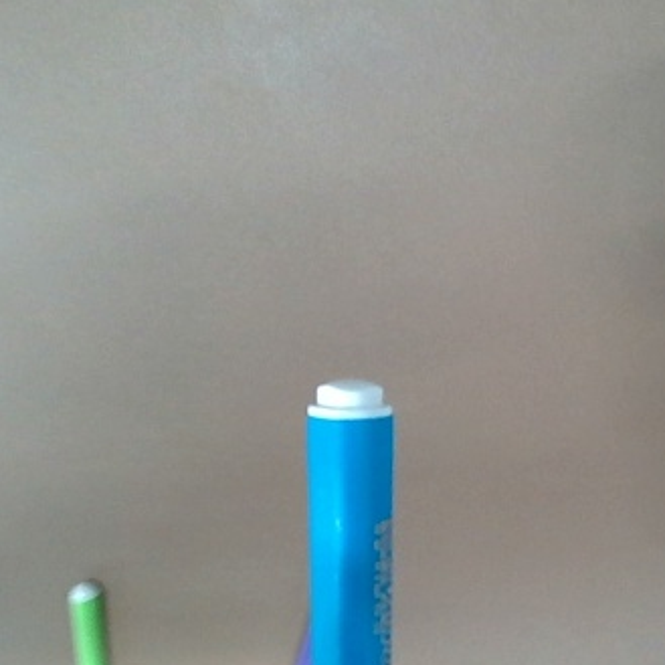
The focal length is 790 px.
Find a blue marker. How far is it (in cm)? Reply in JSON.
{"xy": [348, 419], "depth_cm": 13.7}
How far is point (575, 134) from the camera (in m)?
0.278
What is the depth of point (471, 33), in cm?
27.1
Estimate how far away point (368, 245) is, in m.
0.325
